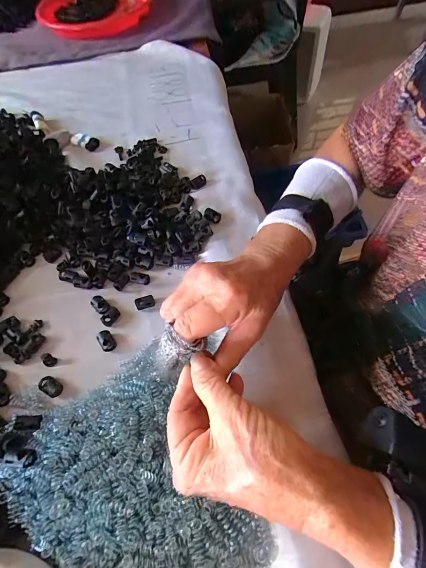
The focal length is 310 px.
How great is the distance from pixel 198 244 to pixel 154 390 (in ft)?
0.546

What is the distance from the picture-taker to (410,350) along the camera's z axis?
0.264 m

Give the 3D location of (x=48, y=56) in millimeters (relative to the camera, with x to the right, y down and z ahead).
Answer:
(-287, -398, 543)

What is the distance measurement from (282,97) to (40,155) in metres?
0.802

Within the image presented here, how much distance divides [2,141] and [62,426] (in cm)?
38.6

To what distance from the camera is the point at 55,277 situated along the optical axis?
356 mm

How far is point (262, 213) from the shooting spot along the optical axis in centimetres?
37.3

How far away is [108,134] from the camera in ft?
1.515

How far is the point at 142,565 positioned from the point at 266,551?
0.280 ft

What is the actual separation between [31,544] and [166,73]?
59.5cm

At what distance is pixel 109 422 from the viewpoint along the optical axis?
25.7cm

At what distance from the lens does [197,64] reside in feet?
1.628

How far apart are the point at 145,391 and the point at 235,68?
761 mm

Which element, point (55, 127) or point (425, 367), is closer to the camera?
point (425, 367)

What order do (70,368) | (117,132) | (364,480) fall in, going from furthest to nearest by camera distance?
(117,132) → (70,368) → (364,480)

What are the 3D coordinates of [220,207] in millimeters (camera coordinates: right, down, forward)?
(9, -92, 375)

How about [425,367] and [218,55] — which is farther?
[218,55]

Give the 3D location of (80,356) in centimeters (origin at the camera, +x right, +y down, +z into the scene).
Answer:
(-13.2, 7.2, 30.9)

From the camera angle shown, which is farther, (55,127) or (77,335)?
(55,127)

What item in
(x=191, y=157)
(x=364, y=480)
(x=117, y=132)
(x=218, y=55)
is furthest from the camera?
(x=218, y=55)

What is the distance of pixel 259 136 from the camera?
1050mm

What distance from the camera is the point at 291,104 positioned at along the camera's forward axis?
1015 mm

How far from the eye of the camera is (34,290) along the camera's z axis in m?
0.350
